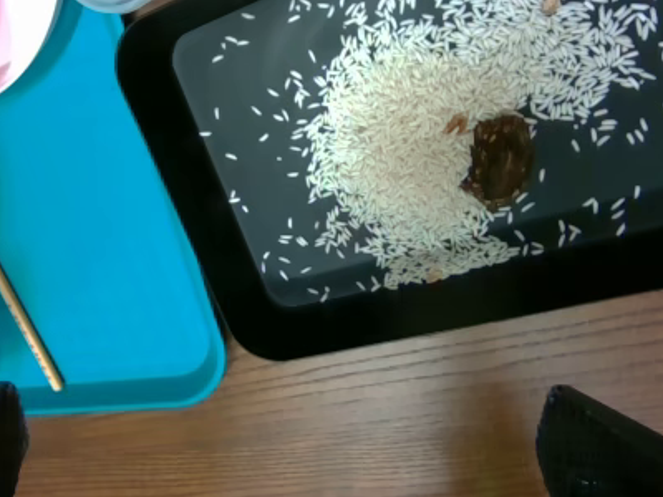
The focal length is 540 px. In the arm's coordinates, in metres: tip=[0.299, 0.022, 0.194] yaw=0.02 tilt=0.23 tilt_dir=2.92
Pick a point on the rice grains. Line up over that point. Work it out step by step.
Rice grains: at (391, 169)
Going straight down, the gripper lands at: (366, 146)
Error right in the picture ≈ 0.014 m
Error up in the picture ≈ -0.011 m
Picture right, in the arm's axes = (cos(yaw), sin(yaw)) = (cos(0.02), sin(0.02)) = (1.000, 0.020)
Picture up, in the arm's axes = (-sin(yaw), cos(yaw)) = (-0.020, 1.000)
Move = error right · picture right + error up · picture up = 0.014 · (1.000, 0.020) + (-0.011) · (-0.020, 1.000) = (0.014, -0.011) m
Goal = tip + move = (0.299, 0.022) + (0.014, -0.011) = (0.313, 0.011) m
Length of the move = √(0.014² + (-0.011)²) = 0.018 m
Lined up already (within 0.02 m)? 0.018 < 0.02, so yes
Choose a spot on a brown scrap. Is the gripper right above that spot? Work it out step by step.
Brown scrap: at (501, 158)
Going straight down, the gripper lands at: (366, 146)
Error right in the picture ≈ 0.062 m
Error up in the picture ≈ 0.003 m
Picture right, in the arm's axes = (cos(yaw), sin(yaw)) = (cos(0.02), sin(0.02)) = (1.000, 0.020)
Picture up, in the arm's axes = (-sin(yaw), cos(yaw)) = (-0.020, 1.000)
Move = error right · picture right + error up · picture up = 0.062 · (1.000, 0.020) + 0.003 · (-0.020, 1.000) = (0.062, 0.004) m
Goal = tip + move = (0.299, 0.022) + (0.062, 0.004) = (0.361, 0.026) m
Length of the move = √(0.062² + 0.004²) = 0.062 m
Lined up (within 0.02 m)? 0.062 ≥ 0.02, so no
